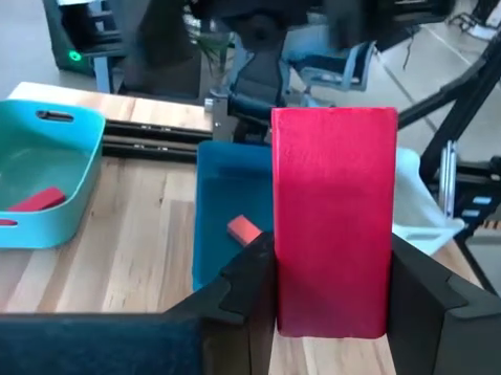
**Question:** I'm about to grab the red block at (x=333, y=142). How wide is it?
**Answer:** 2.9 cm

**Question:** length the red block at (x=333, y=142) please
**Answer:** 5.8 cm

**Question:** Work out how far the small teal bin at (x=36, y=153) is from the camera's viewpoint.
**Answer:** 48.6 cm

